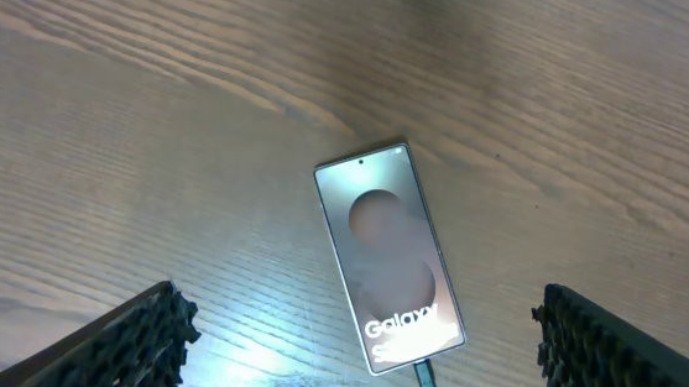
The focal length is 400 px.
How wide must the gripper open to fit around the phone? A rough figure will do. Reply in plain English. I'd say 8 centimeters.
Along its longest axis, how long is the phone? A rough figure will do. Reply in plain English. I'd say 16 centimeters.
